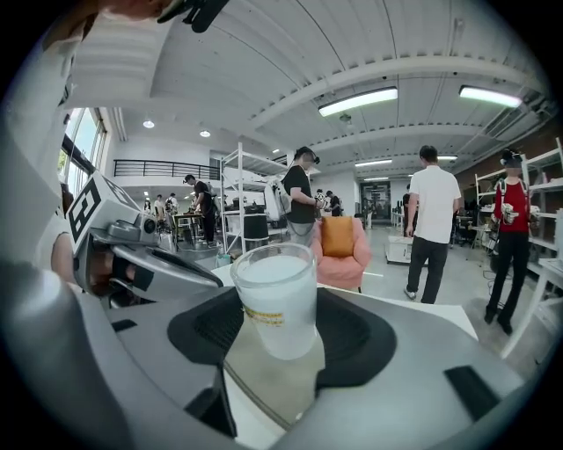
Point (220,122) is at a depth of two hundred seven centimetres.
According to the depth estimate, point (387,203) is four hundred ninety-six centimetres from the camera.
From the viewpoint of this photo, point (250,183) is one hundred ninety-two centimetres away.
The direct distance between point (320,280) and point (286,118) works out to three hundred six centimetres.
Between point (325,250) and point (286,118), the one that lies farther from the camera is point (286,118).
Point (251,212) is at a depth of forty-five centimetres.
